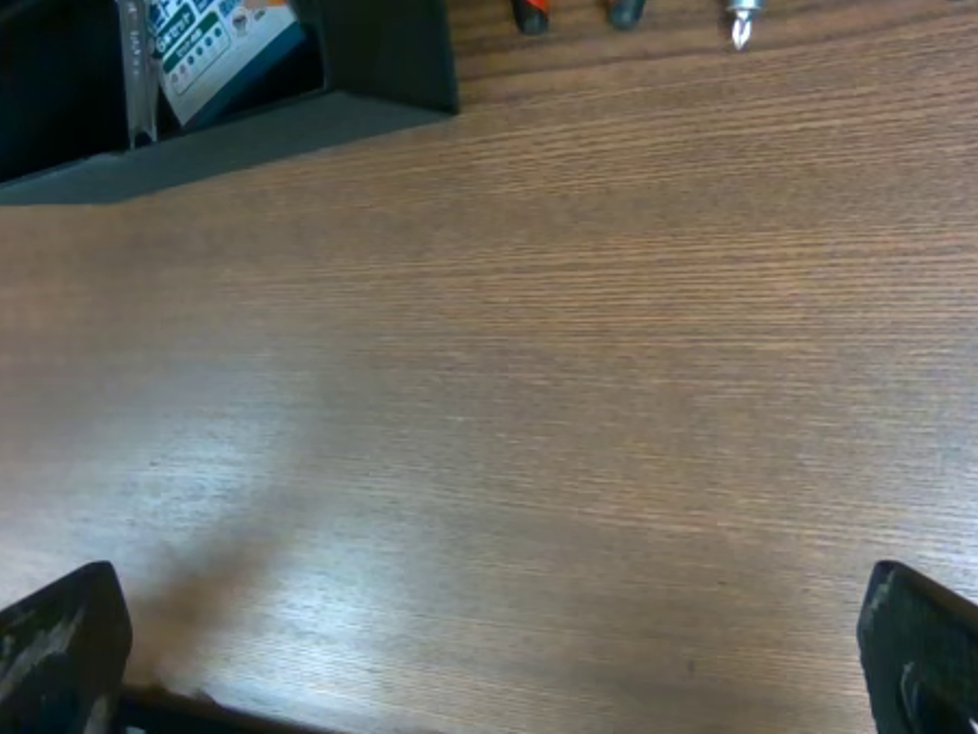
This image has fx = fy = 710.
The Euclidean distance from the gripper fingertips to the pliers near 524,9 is 0.227 m.
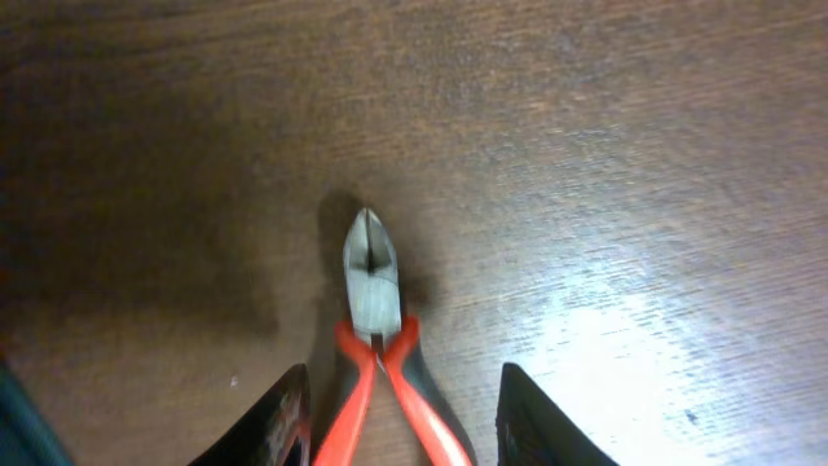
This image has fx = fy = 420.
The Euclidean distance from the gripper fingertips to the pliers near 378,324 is 0.016 m.
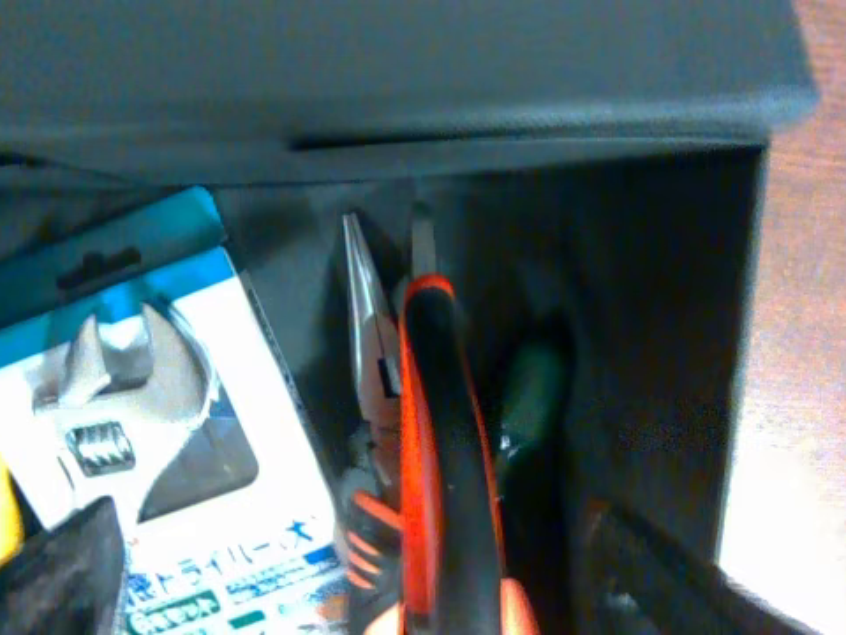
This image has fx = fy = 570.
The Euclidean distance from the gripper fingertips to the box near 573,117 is 0.071 m.
